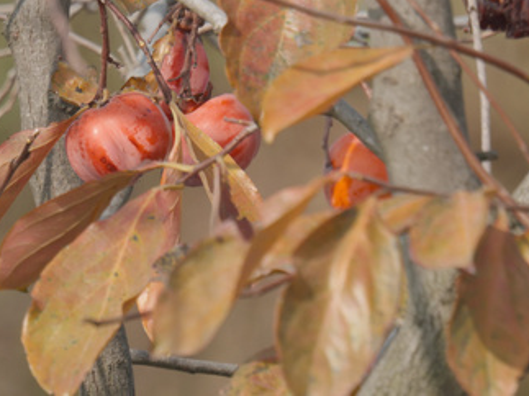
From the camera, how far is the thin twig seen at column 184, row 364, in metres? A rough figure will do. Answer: 0.87 m
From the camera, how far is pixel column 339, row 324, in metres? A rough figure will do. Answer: 0.52 m
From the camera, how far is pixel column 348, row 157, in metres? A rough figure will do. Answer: 0.82 m
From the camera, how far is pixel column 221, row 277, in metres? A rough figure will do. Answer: 0.53 m
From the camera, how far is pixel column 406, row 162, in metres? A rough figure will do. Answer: 0.59 m
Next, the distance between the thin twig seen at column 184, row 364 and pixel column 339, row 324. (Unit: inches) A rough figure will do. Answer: 14 in
